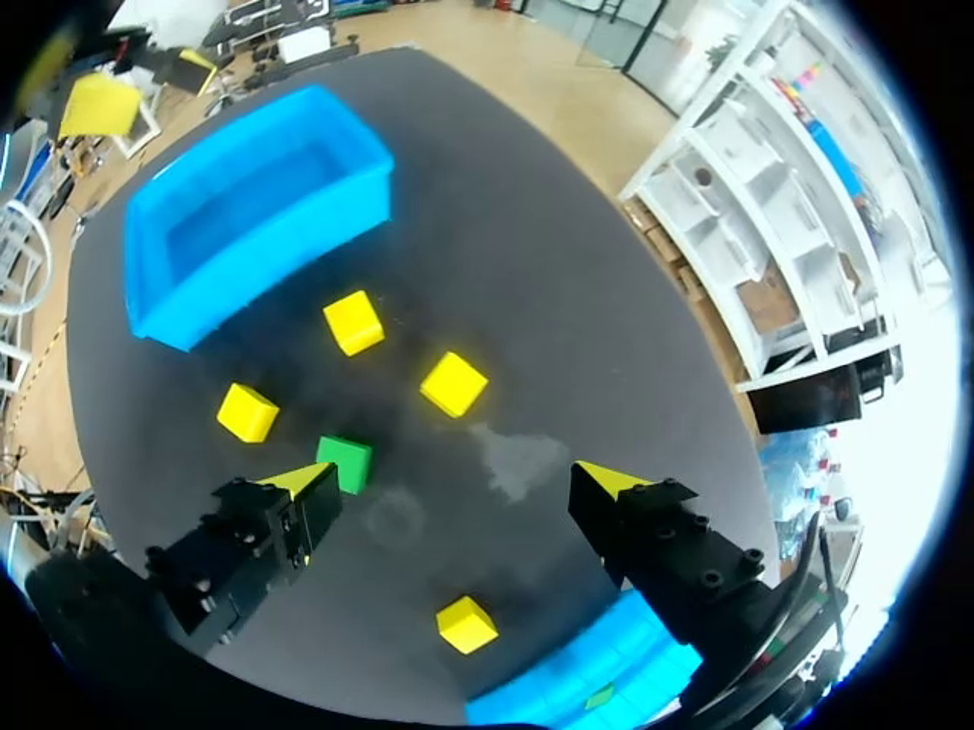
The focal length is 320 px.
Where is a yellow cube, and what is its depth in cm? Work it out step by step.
Location: (454, 384)
Edge pixels: (437, 405), (469, 365)
Size in pixels = sqrt((469 - 437)^2 + (405 - 365)^2) = 51 px
Real size ≈ 3.3 cm
Distance from the camera = focal length * real size / size in pixels = 320 * 3.3 / 51 = 20.7 cm
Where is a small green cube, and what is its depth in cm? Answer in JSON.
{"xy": [353, 457], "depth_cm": 18.1}
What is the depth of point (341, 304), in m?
0.204
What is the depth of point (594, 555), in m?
0.209
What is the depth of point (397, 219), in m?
0.256
